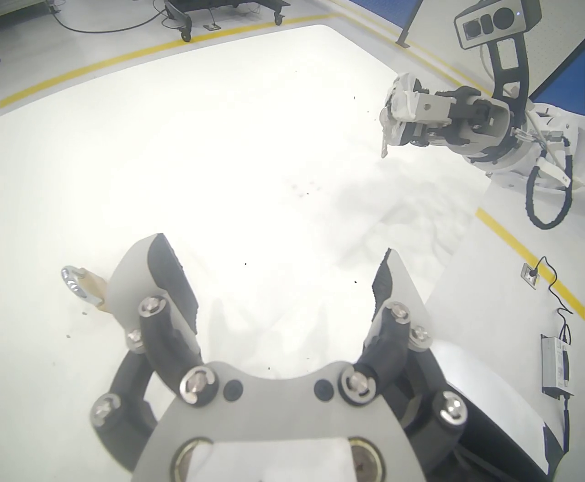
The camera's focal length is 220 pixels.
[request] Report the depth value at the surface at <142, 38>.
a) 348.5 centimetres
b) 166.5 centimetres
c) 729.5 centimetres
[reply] b
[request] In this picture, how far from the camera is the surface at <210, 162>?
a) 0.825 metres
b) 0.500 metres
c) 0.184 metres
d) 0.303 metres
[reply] d
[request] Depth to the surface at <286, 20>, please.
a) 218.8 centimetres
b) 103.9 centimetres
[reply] a
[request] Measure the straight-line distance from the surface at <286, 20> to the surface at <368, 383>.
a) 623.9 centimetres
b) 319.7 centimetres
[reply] b
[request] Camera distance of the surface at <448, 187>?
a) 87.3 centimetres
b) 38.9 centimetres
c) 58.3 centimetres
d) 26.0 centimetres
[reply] b
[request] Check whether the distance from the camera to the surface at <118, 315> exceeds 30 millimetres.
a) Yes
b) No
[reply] a
